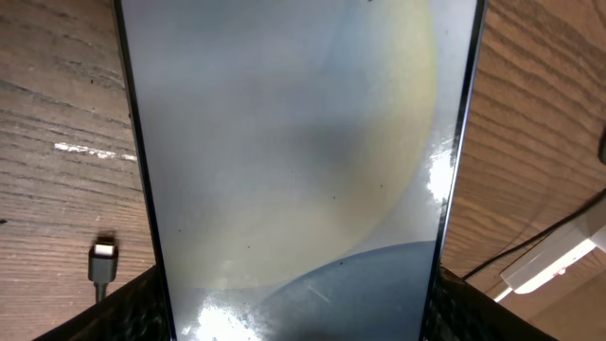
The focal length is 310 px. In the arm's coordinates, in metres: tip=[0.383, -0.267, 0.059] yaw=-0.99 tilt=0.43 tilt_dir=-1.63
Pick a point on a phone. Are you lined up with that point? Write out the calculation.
Phone: pixel (299, 96)
Going straight down, the gripper lands at: (300, 280)
Error right in the image ~ 0.001 m
Error up in the image ~ 0.060 m
Image right, in the arm's axes = (cos(yaw), sin(yaw)) = (cos(-0.99), sin(-0.99)) = (0.549, -0.836)
Image up, in the arm's axes = (-sin(yaw), cos(yaw)) = (0.836, 0.549)
Move = error right * image right + error up * image up = 0.001 * (0.549, -0.836) + 0.060 * (0.836, 0.549) = (0.051, 0.032) m
New position = tip + move = (0.383, -0.267) + (0.051, 0.032) = (0.434, -0.235) m
Length of the move = sqrt(0.051**2 + 0.032**2) = 0.060 m
Lined up (within 0.02 m)? 0.060 >= 0.02, so no
